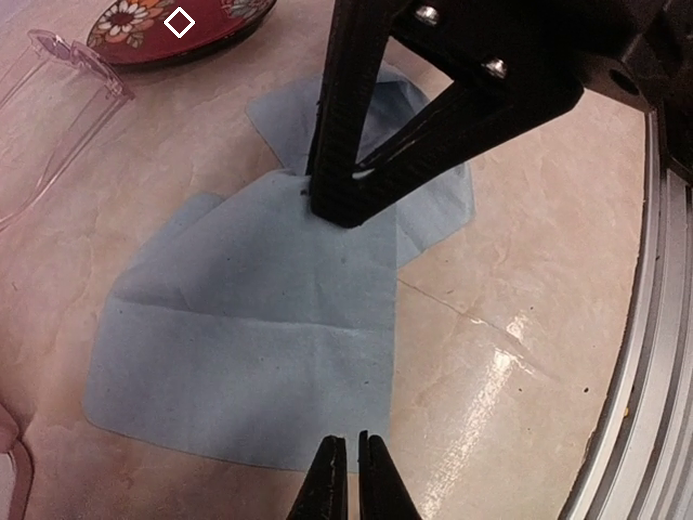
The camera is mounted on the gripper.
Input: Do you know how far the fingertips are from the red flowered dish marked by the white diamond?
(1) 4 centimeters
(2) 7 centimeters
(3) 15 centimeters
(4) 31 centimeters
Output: (4) 31 centimeters
